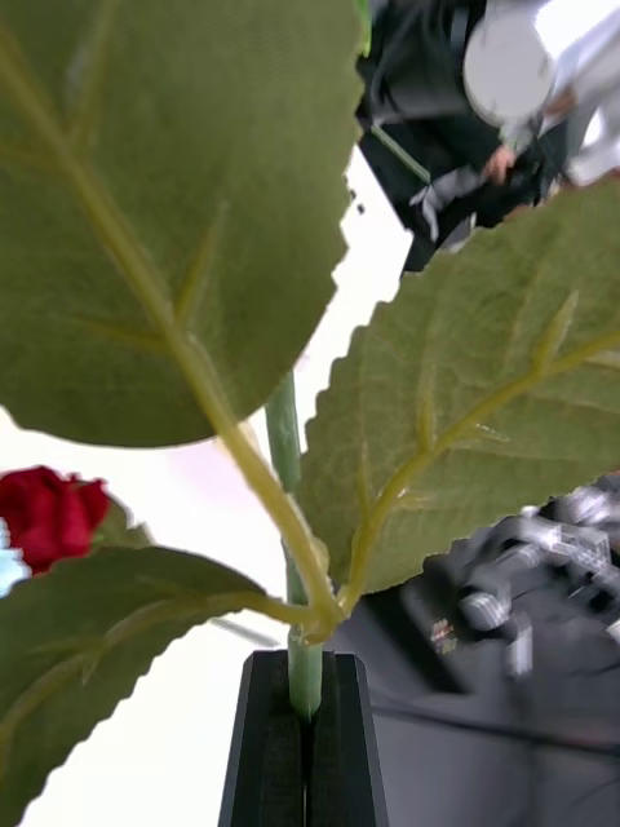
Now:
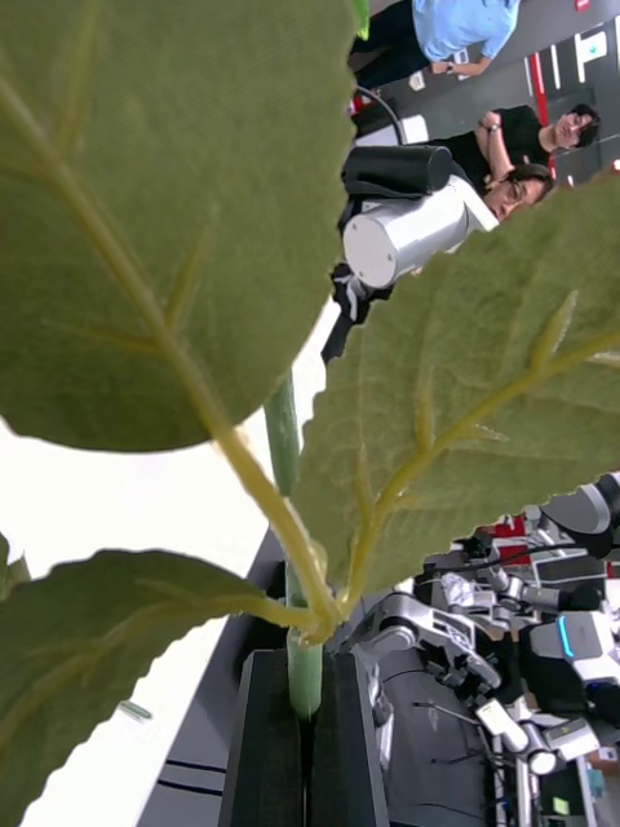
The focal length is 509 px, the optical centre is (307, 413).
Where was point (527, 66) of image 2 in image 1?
out of view
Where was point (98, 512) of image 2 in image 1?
[202, 474]
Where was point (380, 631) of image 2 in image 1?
[501, 552]
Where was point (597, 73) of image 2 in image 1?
out of view
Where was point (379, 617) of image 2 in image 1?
[499, 538]
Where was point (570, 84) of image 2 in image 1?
out of view
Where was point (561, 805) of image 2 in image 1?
out of view
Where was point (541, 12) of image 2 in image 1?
out of view
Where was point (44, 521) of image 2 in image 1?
[157, 488]
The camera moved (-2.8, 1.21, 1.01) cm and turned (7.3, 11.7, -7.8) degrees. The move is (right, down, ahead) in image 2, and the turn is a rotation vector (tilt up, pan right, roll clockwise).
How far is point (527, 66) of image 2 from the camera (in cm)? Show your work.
In image 1: out of view, so can't triangulate
Depth by eye ~ 428.7 cm
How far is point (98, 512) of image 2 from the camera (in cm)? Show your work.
In image 1: (202, 474)
Lens distortion: small
Corrected for the turn = (202, 474) rotated by (-7.3, -11.7, 7.8) degrees = (71, 524)
Shift in x = 71 - 98 = -27 px
Pixels from centre = 71 - 307 = -236 px
Depth = (focal length * move right - pixels from centre * move ahead) / shift = (509 * (-2.8) - (-236) * 1.01) / (-27) = (-1425.2 - (-238.36)) / (-27) = -1186.84 / (-27) = 44.0 cm
